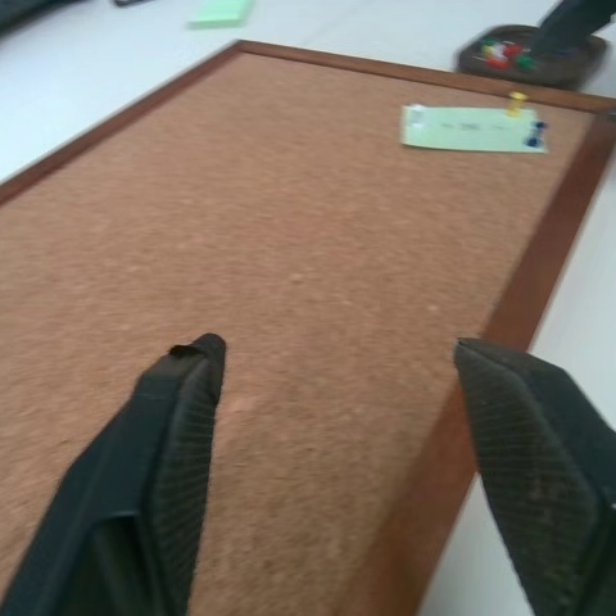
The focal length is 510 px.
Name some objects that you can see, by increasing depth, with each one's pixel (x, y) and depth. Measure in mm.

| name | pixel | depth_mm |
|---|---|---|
| blue push pin | [535, 139] | 277 |
| green sticky note pad | [422, 126] | 297 |
| yellow push pin | [516, 99] | 309 |

